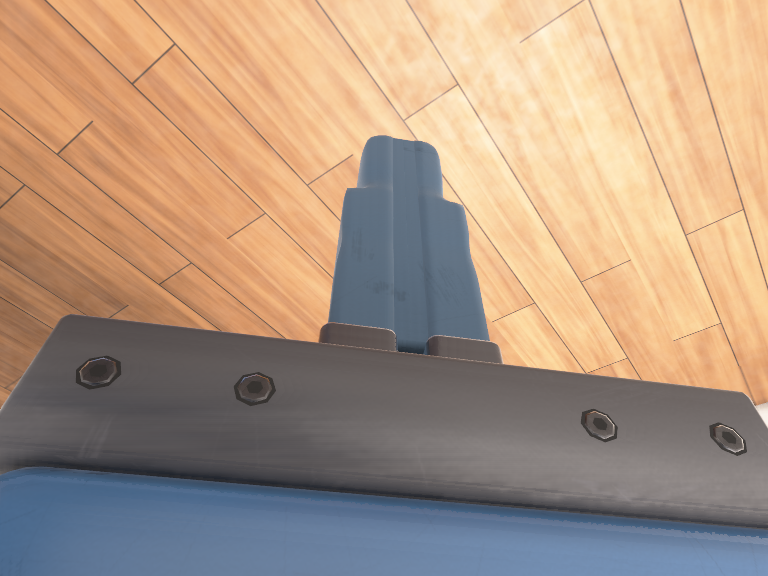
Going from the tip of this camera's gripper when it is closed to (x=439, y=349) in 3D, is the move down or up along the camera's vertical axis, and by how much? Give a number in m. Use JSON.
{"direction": "down", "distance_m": 0.040}

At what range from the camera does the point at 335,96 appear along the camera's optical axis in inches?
40.68

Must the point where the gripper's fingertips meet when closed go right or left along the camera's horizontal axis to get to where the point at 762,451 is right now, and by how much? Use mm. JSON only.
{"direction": "right", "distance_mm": 46}

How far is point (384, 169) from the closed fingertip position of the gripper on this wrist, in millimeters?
25

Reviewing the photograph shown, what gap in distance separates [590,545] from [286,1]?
103.5 cm

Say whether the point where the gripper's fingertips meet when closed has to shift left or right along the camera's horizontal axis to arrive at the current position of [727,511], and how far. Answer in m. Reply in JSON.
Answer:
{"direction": "right", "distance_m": 0.037}

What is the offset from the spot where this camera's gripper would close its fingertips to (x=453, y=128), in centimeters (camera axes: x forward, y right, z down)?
(92.5, 14.1, -29.9)

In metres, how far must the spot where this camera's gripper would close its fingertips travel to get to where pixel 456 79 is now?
0.95

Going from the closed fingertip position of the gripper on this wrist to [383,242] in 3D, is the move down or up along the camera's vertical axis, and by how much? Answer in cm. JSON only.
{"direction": "down", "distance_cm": 2.1}

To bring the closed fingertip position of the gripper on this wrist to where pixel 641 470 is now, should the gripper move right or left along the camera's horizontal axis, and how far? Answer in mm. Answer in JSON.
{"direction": "right", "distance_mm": 28}

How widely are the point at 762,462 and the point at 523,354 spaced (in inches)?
60.61

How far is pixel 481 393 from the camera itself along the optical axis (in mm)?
67

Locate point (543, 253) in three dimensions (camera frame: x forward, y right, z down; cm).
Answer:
(129.4, 39.6, -8.6)

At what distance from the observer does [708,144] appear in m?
1.09

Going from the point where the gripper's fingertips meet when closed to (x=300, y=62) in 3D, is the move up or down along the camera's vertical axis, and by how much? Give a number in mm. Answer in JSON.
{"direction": "up", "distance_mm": 398}

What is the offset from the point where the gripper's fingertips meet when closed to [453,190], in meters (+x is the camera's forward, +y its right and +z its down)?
(1.025, 0.154, -0.189)

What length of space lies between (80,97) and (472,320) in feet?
3.93

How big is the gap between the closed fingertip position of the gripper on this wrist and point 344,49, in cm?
92.5

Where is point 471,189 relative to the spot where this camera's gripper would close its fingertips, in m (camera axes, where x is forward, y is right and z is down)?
(1.022, 0.194, -0.191)

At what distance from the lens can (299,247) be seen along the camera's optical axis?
1.29 meters
